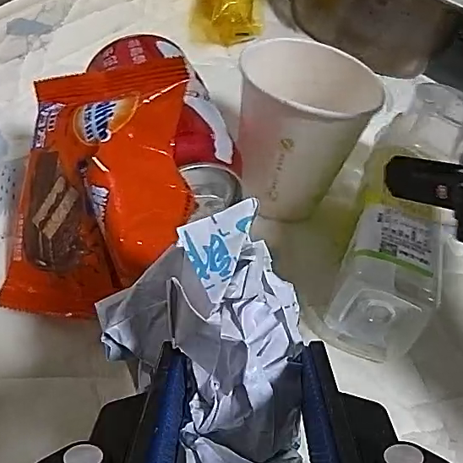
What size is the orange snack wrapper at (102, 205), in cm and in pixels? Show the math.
Physical size ≈ 10.4 cm
Edge pixels: (83, 316), (127, 68)
Size in the image = √((127 − 83)² + (316 − 68)²) = 252 px
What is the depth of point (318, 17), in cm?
45.4
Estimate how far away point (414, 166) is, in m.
0.207
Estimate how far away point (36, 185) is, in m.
0.209
